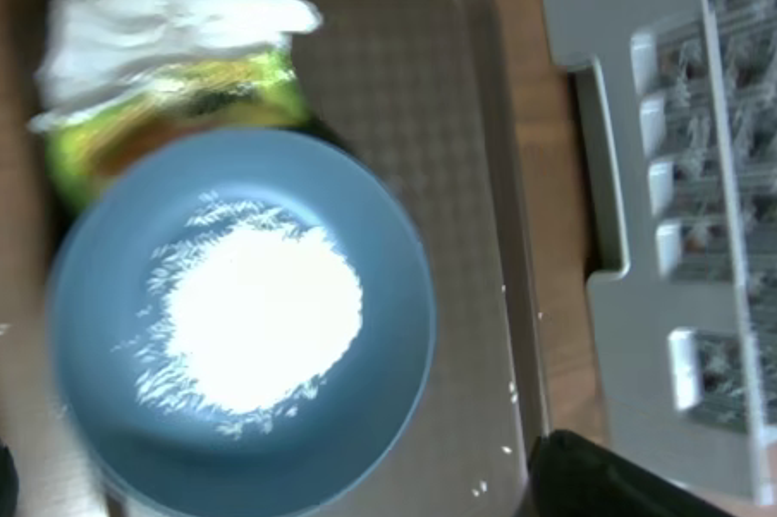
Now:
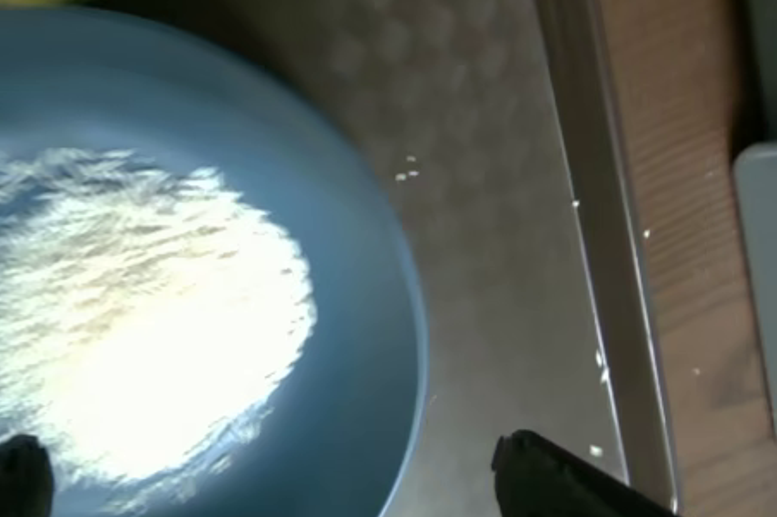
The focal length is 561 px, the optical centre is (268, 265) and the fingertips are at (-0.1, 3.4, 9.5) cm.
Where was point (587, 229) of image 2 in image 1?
[508, 304]
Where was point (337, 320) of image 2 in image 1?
[374, 329]
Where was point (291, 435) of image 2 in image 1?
[334, 402]
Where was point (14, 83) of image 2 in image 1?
[242, 164]
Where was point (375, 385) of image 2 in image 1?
[392, 375]
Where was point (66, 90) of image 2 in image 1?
[262, 171]
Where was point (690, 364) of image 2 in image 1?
[562, 402]
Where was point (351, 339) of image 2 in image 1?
[382, 340]
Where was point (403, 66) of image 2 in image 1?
[422, 195]
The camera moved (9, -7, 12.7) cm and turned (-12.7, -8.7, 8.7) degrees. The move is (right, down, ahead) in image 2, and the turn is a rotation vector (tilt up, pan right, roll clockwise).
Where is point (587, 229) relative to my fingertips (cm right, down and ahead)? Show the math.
Same point in image 1: (508, 304)
Lens distortion: small
Without the rotation = (508, 304) rotated by (12.7, 8.7, -8.7) degrees = (616, 129)
Parallax in y = 129 − 229 = -100 px
Pixels from centre = 129 − 265 = -136 px
Depth = (focal length × move down − pixels from centre × move ahead) ÷ parallax = (561 × (-7) − (-136) × 12.7) ÷ (-100) = (-3927 − (-1727.2)) ÷ (-100) = -2199.8 ÷ (-100) = 22.0 cm
Right of the camera = (x − centre x) × depth ÷ focal length = (587 − 268) × 22.0 ÷ 561 = 12.5 cm
Down from the camera = (y − centre y) × depth ÷ focal length = (229 − 265) × 22.0 ÷ 561 = -1.4 cm
Offset = (right, down, depth) − fingertips = (12.5, -1.4, 22.0) − (-0.1, 3.4, 9.5) = (12.6, -4.8, 12.5) cm
Would the fingertips close on that exact spot? no
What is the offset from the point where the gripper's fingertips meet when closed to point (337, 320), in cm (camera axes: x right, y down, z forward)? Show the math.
Same point in image 1: (374, 329)
Lens distortion: small
Without the rotation = (374, 329) rotated by (12.7, 8.7, -8.7) degrees = (465, 180)
Parallax in y = 180 − 320 = -140 px
Pixels from centre = 180 − 265 = -85 px
Depth = (focal length × move down − pixels from centre × move ahead) ÷ parallax = (561 × (-7) − (-85) × 12.7) ÷ (-140) = (-3927 − (-1079.5)) ÷ (-140) = -2847.5 ÷ (-140) = 20.3 cm
Right of the camera = (x − centre x) × depth ÷ focal length = (337 − 268) × 20.3 ÷ 561 = 2.5 cm
Down from the camera = (y − centre y) × depth ÷ focal length = (320 − 265) × 20.3 ÷ 561 = 2.0 cm
Offset = (right, down, depth) − fingertips = (2.5, 2.0, 20.3) − (-0.1, 3.4, 9.5) = (2.6, -1.4, 10.8) cm
Would the fingertips close on that exact spot? no
